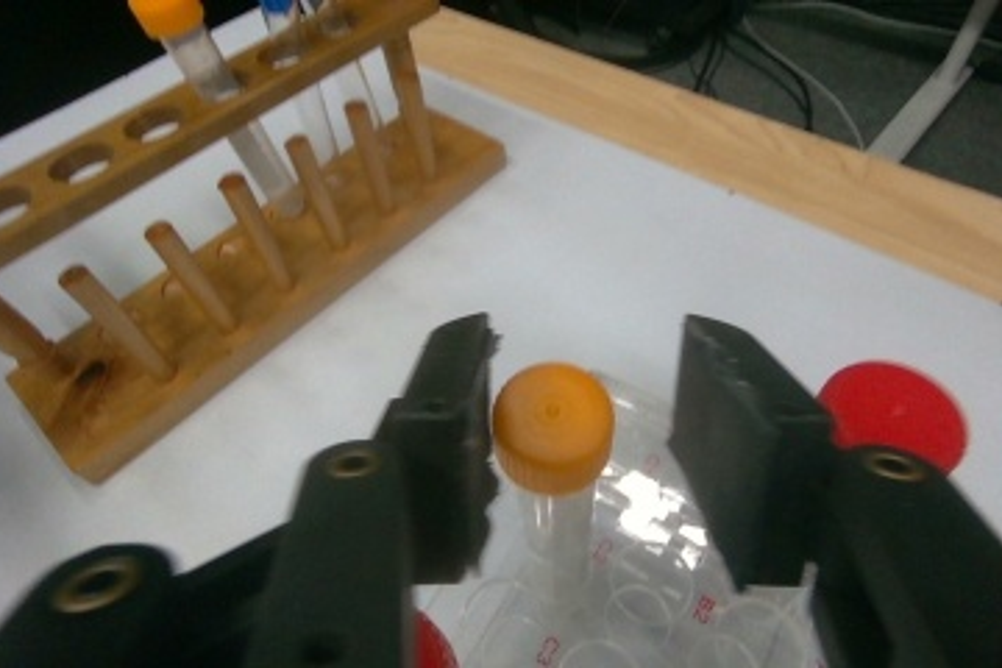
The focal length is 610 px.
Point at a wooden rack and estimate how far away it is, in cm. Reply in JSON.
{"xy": [109, 382], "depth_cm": 24.4}
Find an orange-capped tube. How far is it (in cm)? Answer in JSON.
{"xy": [552, 407], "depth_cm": 10.2}
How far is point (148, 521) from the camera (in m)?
0.223
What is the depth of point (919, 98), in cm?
131.3
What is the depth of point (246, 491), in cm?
22.7
